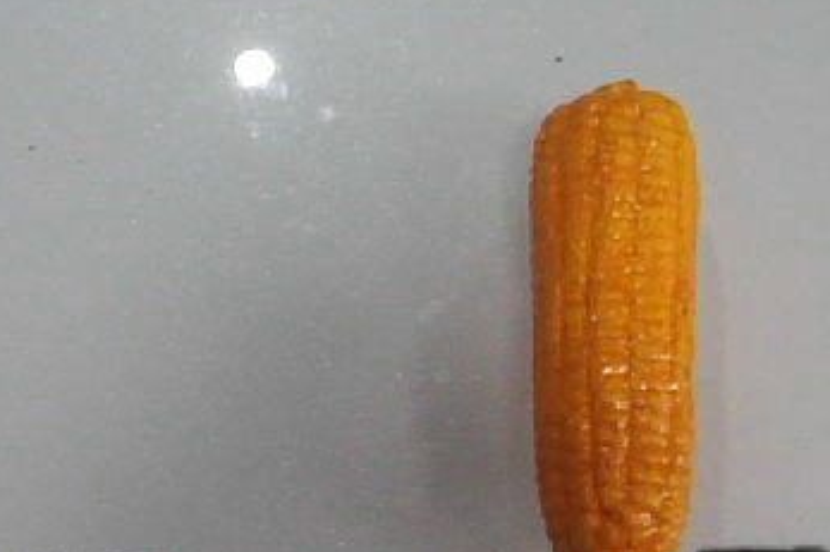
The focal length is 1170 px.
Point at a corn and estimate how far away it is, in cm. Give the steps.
Pixel: (615, 156)
Endpoints: (534, 348), (692, 348)
Span in the image = 692 - 534 = 158 px
Real span ≈ 3.8 cm
Distance = focal length × real span / span in the image = 1170 × 3.8 / 158 = 28.1 cm
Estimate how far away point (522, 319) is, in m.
0.33
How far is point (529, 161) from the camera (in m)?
0.35
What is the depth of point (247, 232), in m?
0.35
